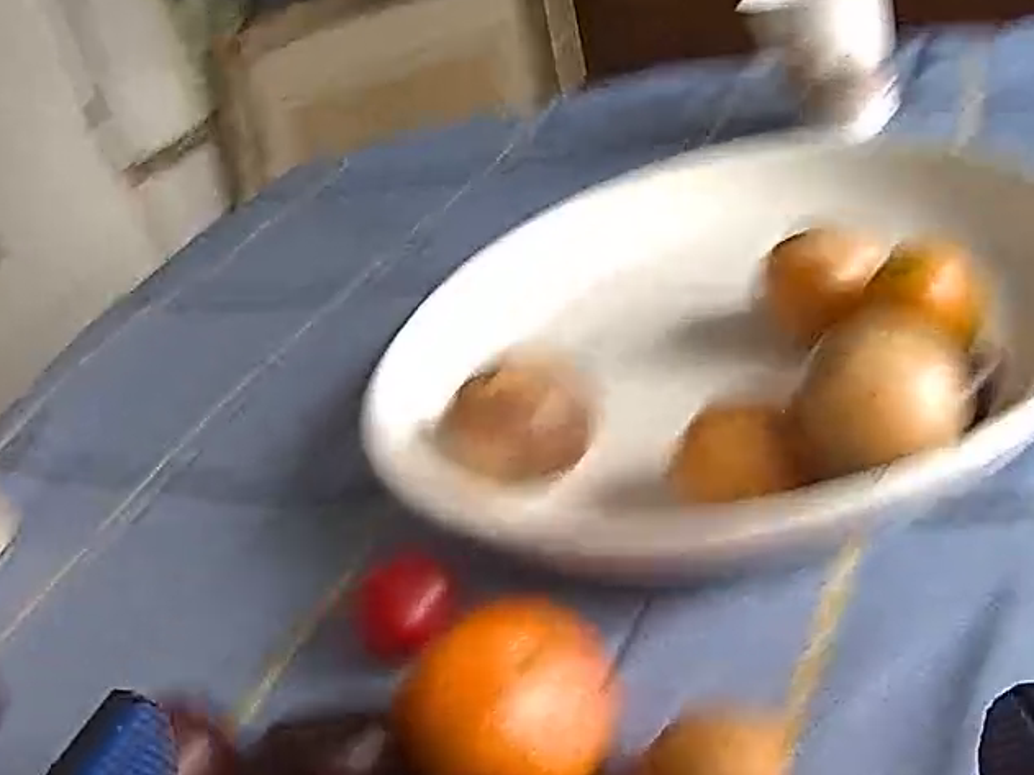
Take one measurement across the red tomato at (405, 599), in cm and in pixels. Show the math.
Real span ~ 3.0 cm
Opposite edges: (361, 641), (442, 567)
Apparent span = sqrt((442 - 361)**2 + (641 - 567)**2) = 110 px
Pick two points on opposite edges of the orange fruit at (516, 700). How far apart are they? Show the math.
Real span ~ 5.2 cm
Opposite edges: (391, 710), (618, 693)
Apparent span = sqrt((618 - 391)**2 + (710 - 693)**2) = 228 px
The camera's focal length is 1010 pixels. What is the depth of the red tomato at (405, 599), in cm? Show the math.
Distance from the camera = focal length * real span / apparent span = 1010 * 3.0 / 110 = 27.5 cm
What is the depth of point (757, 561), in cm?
26.3
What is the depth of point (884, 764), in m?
0.205
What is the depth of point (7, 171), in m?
1.359
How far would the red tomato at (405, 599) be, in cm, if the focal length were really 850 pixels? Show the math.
Distance from the camera = focal length * real span / apparent span = 850 * 3.0 / 110 = 23.2 cm
